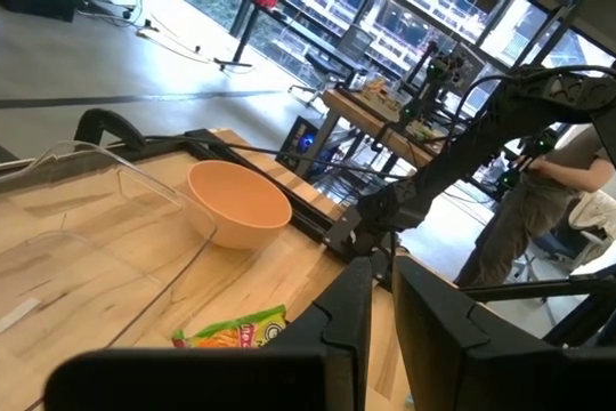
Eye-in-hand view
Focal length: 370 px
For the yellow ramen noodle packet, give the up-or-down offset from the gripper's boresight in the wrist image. down: 7.2 in
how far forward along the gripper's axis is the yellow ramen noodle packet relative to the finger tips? 8.1 in
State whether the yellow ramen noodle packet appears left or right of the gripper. left
